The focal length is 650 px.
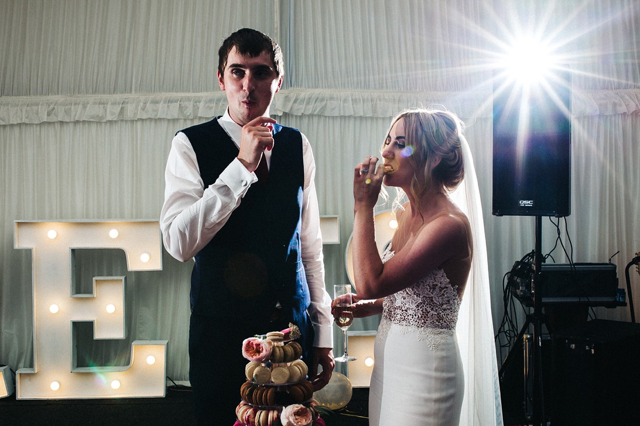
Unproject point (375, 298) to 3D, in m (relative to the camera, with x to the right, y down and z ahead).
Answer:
(0.17, 0.27, 2.03)

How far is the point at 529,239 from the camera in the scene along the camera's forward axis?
5.23 metres

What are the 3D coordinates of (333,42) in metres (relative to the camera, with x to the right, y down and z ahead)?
(0.11, -1.38, 5.32)

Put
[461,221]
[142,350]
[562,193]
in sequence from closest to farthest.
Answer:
1. [461,221]
2. [562,193]
3. [142,350]

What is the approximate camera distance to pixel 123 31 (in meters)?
5.31

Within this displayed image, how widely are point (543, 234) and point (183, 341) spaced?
3.00 meters

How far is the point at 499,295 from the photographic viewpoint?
5235 millimetres

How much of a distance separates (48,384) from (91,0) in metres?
3.03

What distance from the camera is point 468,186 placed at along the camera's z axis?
7.35ft

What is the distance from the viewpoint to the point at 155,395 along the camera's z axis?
4.73 m

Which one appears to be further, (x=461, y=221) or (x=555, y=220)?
(x=555, y=220)

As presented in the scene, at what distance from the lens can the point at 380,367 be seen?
6.68ft

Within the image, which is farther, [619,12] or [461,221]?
[619,12]

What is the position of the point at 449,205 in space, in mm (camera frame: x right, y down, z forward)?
(403, -24, 2041)

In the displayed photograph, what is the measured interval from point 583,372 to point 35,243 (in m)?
3.75

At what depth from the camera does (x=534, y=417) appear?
396cm

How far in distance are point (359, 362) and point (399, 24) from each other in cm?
272

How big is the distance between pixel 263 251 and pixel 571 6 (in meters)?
4.47

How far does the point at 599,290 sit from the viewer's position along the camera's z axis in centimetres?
437

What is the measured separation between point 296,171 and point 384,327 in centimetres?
58

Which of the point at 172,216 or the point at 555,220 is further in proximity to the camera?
the point at 555,220

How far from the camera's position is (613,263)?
4.94 m

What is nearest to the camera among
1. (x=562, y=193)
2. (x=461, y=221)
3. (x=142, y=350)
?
(x=461, y=221)
